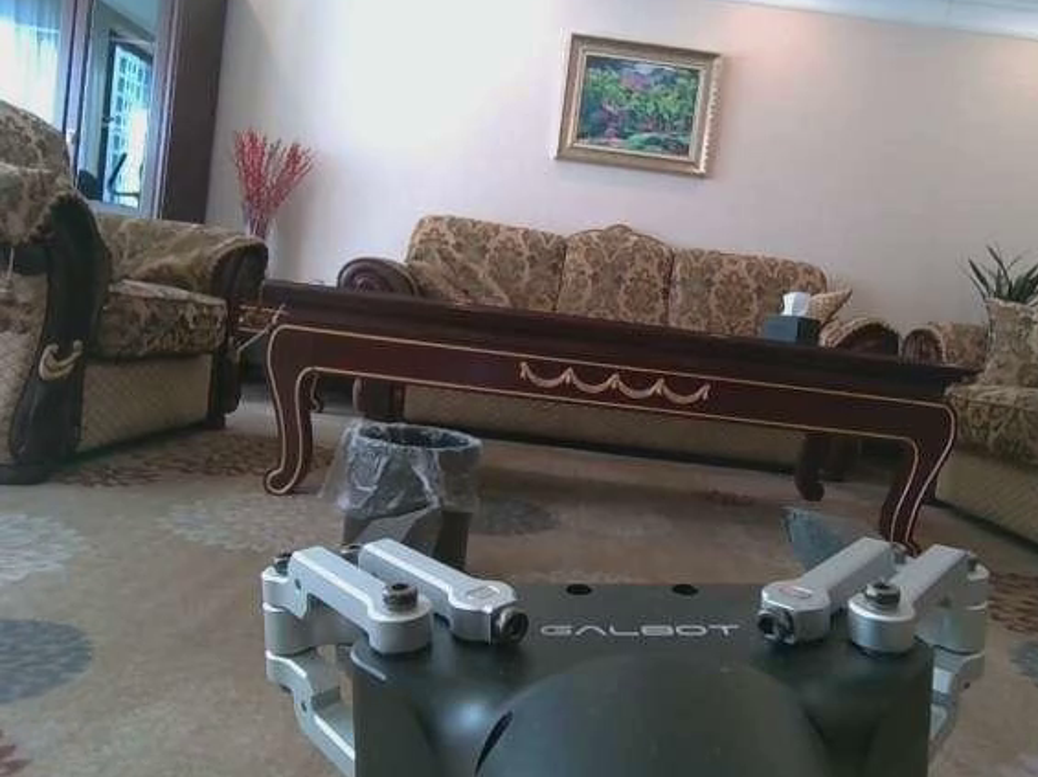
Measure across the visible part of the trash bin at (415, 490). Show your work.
Actual size ~ 24.9 cm
Edge pixels: (330, 472), (476, 503)
Apparent size = sqrt((476 - 330)**2 + (503 - 472)**2) = 149 px
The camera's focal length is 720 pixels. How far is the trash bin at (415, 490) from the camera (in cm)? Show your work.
Depth = focal length * actual size / apparent size = 720 * 24.9 / 149 = 120.3 cm
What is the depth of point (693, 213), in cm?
377.9
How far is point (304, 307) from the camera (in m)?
1.699
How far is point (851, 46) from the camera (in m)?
3.761
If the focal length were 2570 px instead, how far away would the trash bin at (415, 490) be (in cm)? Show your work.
Depth = focal length * actual size / apparent size = 2570 * 24.9 / 149 = 429.5 cm
